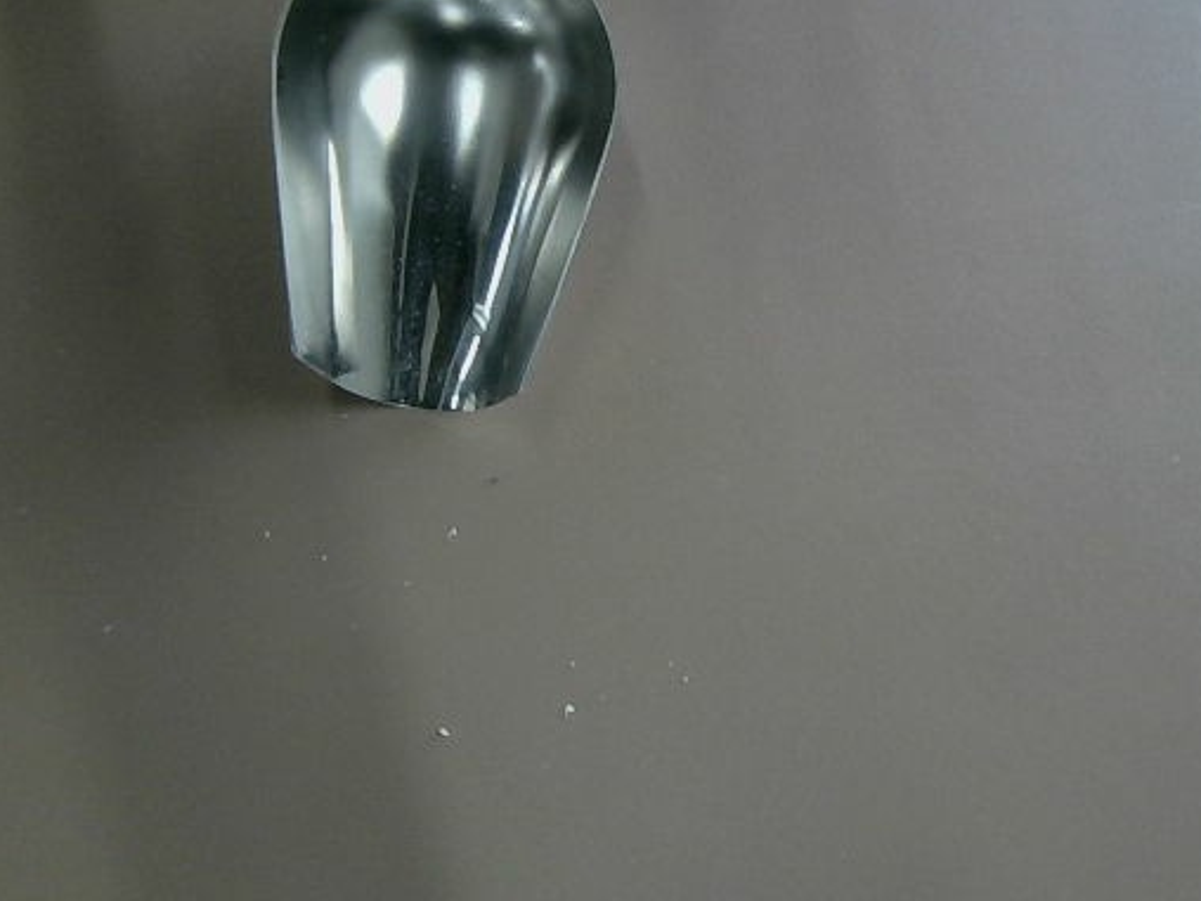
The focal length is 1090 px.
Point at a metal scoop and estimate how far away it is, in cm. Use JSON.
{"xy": [443, 109], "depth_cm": 32.7}
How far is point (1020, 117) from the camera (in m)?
0.38
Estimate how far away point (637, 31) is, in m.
0.36
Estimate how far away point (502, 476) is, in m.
0.35
